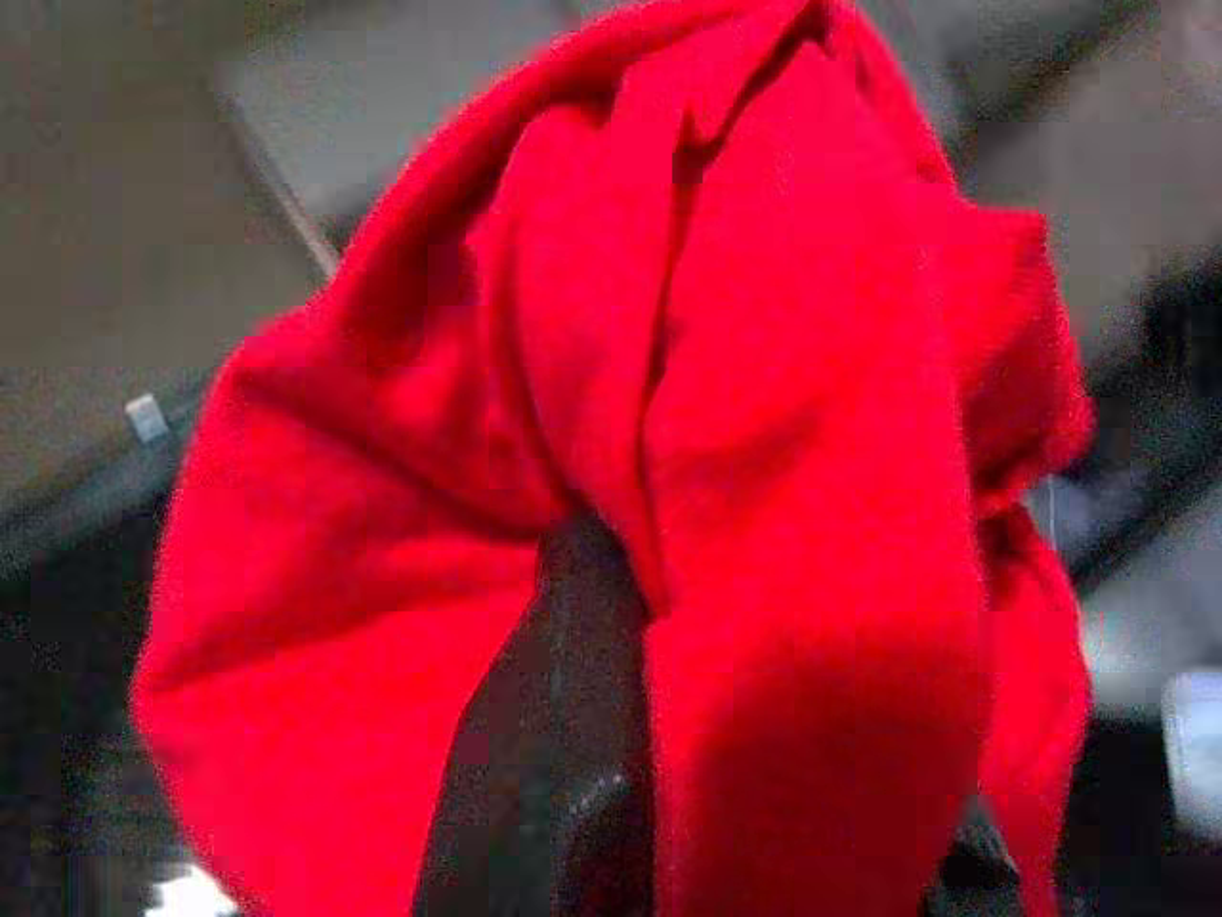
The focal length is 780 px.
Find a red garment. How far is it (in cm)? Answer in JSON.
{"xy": [684, 291], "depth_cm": 6.9}
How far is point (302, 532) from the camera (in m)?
0.101
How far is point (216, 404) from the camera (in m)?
0.104
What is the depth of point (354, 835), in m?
0.091
